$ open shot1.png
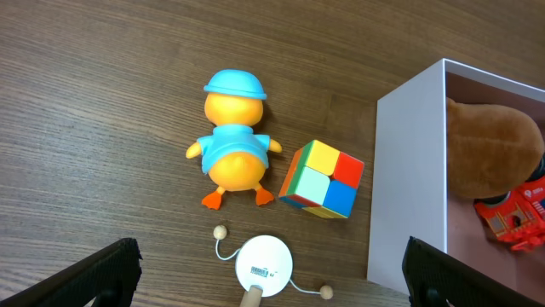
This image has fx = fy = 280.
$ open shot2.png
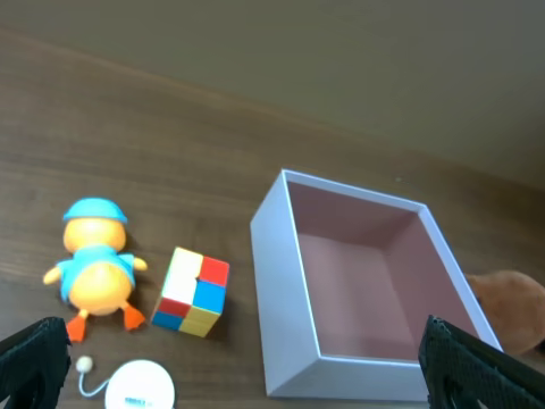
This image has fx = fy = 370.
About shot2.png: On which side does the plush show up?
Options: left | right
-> right
